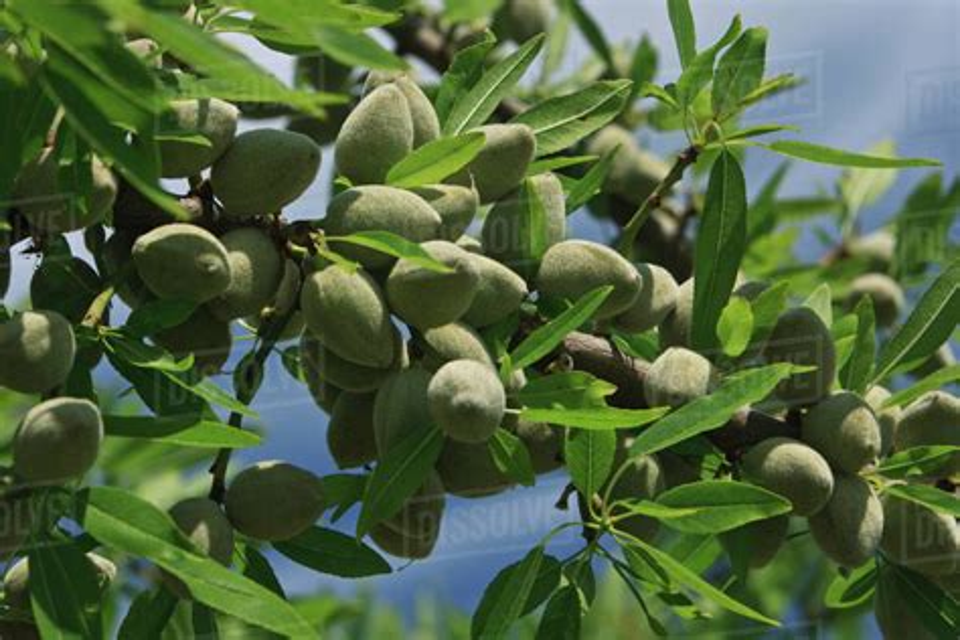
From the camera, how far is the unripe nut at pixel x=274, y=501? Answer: 84.7 cm.
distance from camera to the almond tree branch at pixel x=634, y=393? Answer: 90.4 cm or so.
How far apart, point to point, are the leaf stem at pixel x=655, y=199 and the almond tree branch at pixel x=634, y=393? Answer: Roughly 8.0 cm.
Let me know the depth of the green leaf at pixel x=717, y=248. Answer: 92.9 cm from the camera.
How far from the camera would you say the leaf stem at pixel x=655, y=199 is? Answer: 93.9 cm from the camera.
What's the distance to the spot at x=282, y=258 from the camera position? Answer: 86.6 cm.
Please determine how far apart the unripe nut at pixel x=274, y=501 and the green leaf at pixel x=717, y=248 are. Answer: That's roughly 19.8 cm.
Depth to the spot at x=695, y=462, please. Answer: It's 92.9 cm away.
